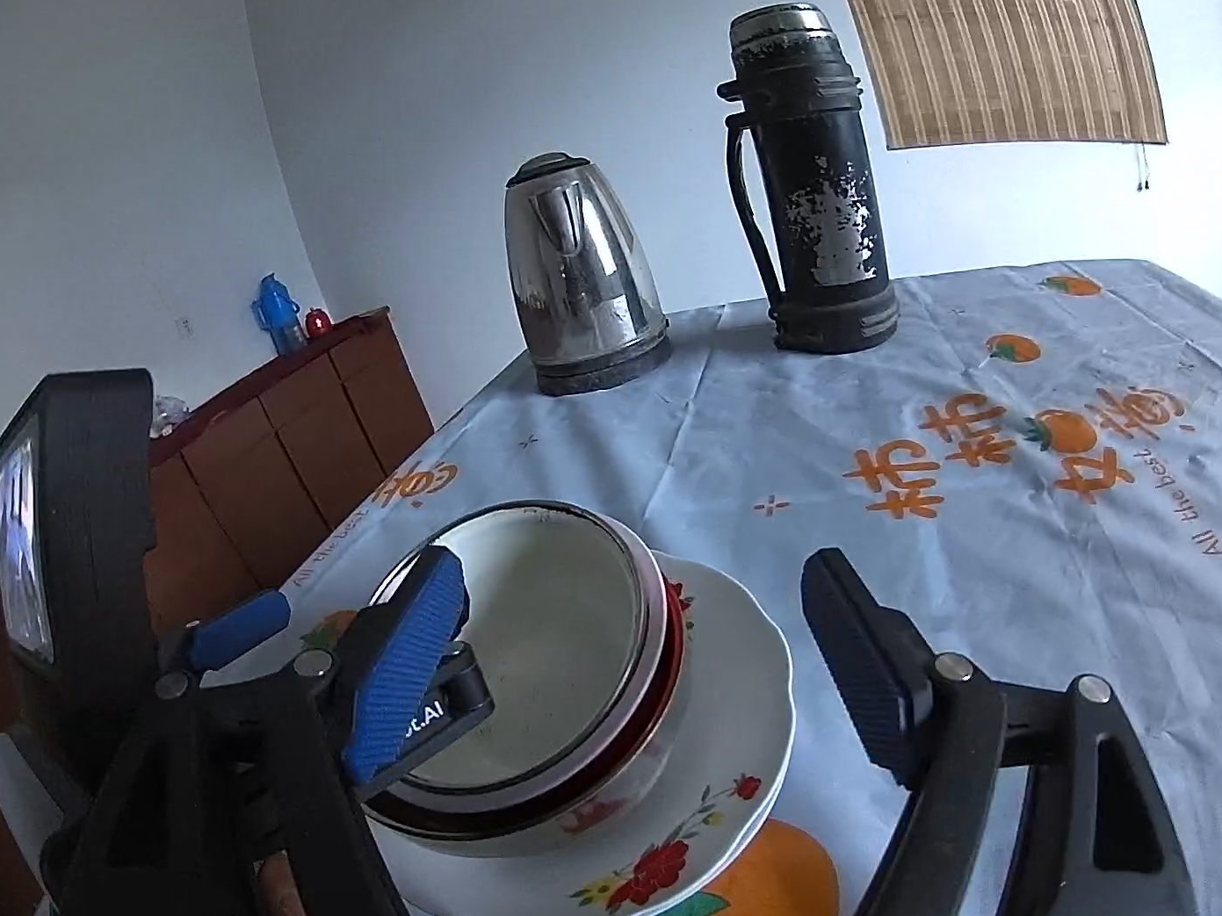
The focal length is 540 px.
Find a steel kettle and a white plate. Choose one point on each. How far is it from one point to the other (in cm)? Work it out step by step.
Steel kettle: at (591, 318), depth ~ 55.7 cm
White plate: at (733, 742), depth ~ 15.0 cm
Difference across the image ~ 21.7 cm
Depth difference = 55.7 - 15.0 = 40.7 cm
Distance = sqrt(difference across the image**2 + depth difference**2) = sqrt(21.7**2 + 40.7**2) = 46.1 cm
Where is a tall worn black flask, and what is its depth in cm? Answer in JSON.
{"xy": [797, 88], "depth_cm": 39.0}
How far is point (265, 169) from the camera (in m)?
2.064
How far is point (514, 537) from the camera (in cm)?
19.4
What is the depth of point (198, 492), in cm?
137.5
